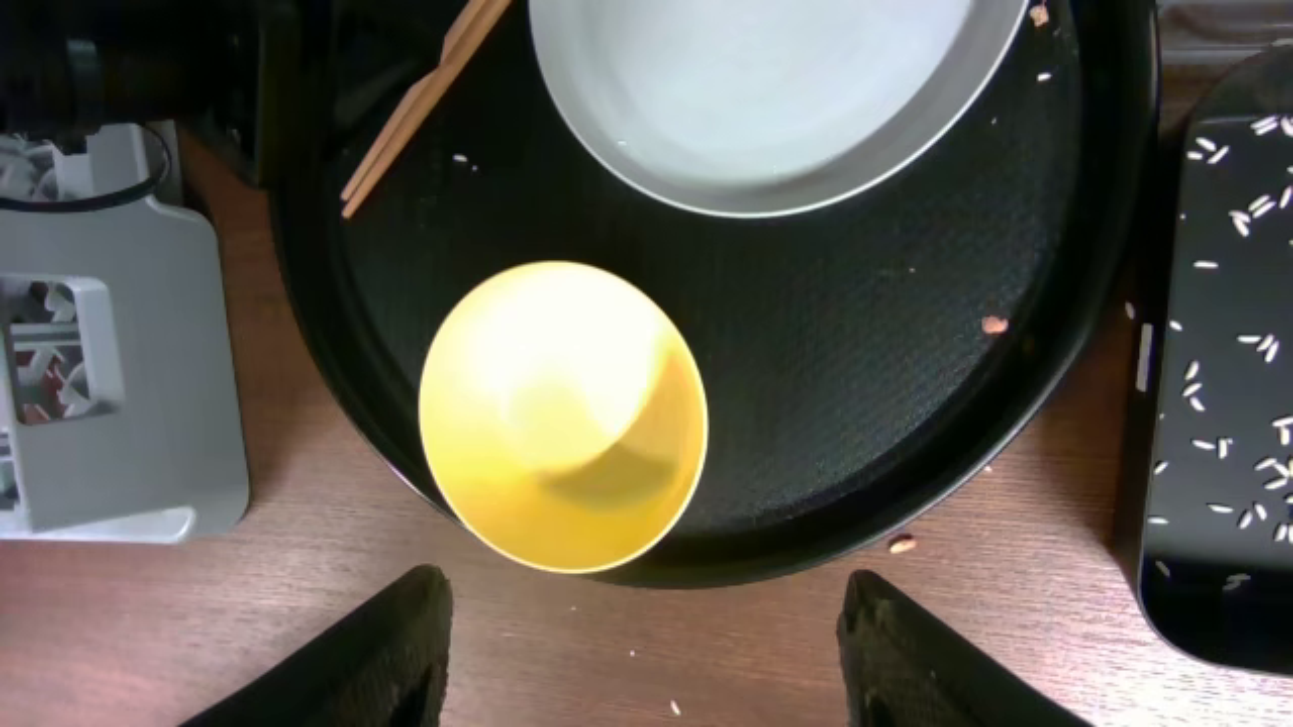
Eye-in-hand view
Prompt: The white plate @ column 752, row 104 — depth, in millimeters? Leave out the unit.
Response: 267

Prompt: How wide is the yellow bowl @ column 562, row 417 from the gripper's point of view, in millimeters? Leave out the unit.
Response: 120

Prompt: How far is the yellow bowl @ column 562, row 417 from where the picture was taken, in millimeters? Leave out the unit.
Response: 286

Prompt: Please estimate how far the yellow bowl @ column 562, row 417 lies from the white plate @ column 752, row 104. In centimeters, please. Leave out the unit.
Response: 15.3

